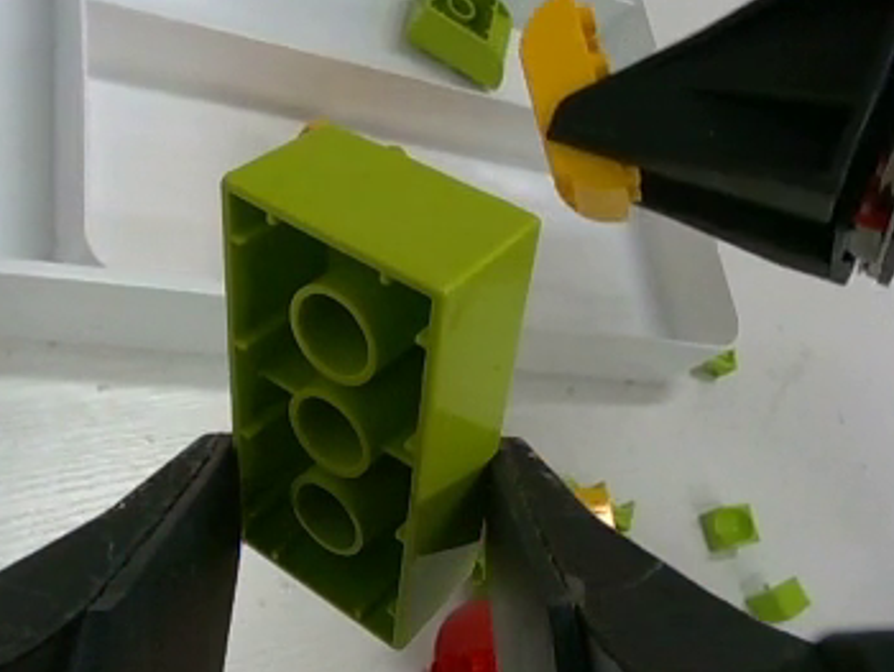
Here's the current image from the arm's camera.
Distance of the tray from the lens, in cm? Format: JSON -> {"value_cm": 31.7}
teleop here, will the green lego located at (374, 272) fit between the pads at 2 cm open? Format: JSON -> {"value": false}
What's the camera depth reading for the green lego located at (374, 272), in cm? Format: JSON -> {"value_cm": 11.2}
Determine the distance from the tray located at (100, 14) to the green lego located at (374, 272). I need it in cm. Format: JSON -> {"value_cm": 24.7}
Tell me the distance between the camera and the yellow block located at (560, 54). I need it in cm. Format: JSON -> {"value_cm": 29.2}
